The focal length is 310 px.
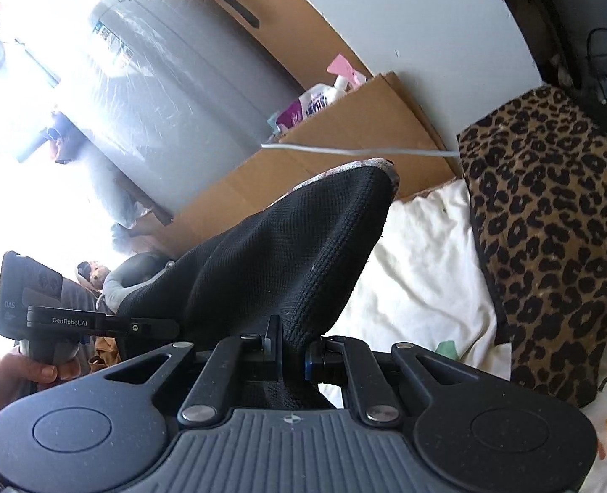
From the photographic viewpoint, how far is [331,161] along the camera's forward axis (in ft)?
1.745

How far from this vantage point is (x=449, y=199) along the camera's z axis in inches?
17.10

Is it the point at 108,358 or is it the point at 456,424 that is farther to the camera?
the point at 108,358

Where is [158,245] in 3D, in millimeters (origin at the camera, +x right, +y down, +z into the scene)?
(-498, -3, 991)

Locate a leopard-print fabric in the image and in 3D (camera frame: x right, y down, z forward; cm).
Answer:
[548,224], at (22.0, -2.0, 21.6)

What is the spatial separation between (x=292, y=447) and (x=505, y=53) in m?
0.494

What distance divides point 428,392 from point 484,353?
263 mm

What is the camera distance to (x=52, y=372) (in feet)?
0.621

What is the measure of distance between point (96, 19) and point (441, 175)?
815 millimetres

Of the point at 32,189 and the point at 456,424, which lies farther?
the point at 32,189

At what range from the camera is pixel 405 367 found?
7.4 cm

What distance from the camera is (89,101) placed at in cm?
64.8

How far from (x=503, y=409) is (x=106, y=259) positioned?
48.08 inches

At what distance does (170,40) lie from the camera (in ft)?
1.810

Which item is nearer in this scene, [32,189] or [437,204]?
[437,204]

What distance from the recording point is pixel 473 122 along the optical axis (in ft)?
1.301

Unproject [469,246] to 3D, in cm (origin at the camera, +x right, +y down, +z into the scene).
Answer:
(20.9, 0.0, 35.4)

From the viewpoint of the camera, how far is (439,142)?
1.424 ft
